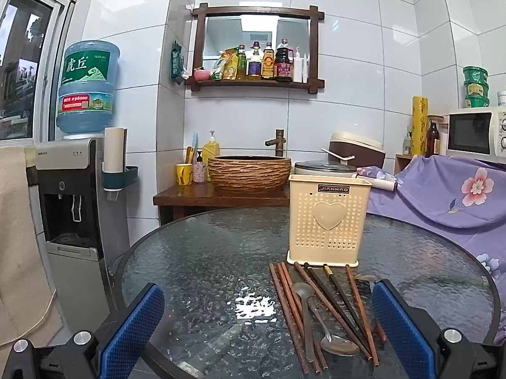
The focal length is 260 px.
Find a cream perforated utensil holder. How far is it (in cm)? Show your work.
Pixel: (328, 207)
Opposite edges: (290, 218), (364, 223)
Size in the image = √((364 − 290)² + (223 − 218)²) = 74 px
Actual size ≈ 13.1 cm
Depth = focal length × actual size / size in the image = 260 × 13.1 / 74 = 46.0 cm
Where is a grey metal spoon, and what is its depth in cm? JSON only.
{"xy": [301, 289], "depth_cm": 36.7}
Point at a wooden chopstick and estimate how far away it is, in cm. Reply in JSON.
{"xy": [349, 274], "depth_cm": 41.6}
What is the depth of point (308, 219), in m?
0.440
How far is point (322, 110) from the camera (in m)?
1.392
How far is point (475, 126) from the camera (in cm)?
85.2
